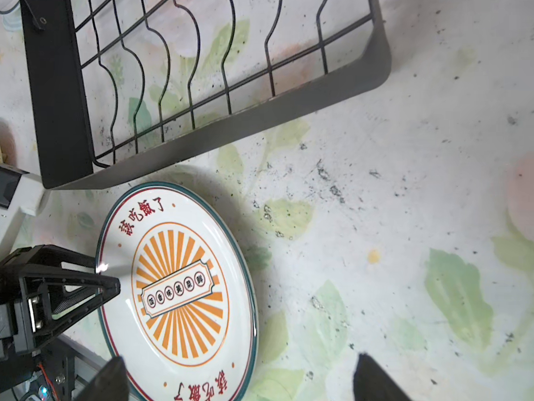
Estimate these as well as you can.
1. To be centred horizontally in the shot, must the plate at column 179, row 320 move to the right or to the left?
Right
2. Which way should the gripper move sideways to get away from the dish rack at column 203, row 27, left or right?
Right
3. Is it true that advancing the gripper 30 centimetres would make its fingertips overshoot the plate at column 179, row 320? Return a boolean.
True
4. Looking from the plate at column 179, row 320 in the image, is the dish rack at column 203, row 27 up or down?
Up
